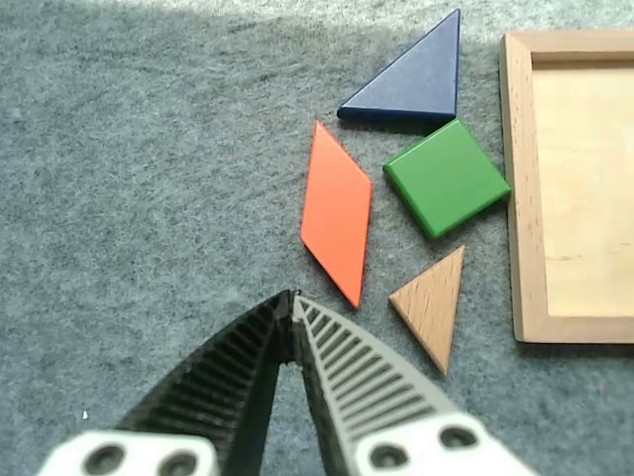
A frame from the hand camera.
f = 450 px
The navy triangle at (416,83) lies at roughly 17.8 cm from the camera.
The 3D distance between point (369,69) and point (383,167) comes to 4.6 cm.
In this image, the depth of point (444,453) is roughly 7.0 cm.
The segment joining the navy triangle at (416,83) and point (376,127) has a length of 2.3 cm.
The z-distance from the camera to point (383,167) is 17.7 cm.
